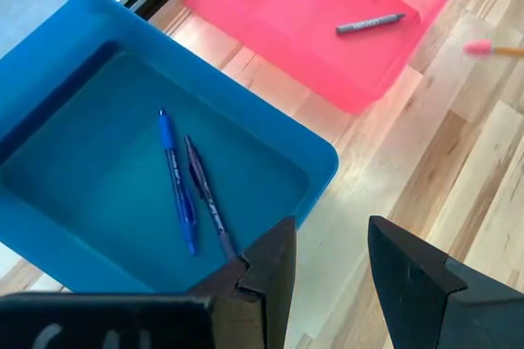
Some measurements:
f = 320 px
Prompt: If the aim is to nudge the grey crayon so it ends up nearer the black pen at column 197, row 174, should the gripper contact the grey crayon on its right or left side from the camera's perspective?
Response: right

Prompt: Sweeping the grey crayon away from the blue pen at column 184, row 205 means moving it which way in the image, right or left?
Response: right

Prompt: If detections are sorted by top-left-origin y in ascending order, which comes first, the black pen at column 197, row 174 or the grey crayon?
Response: the grey crayon

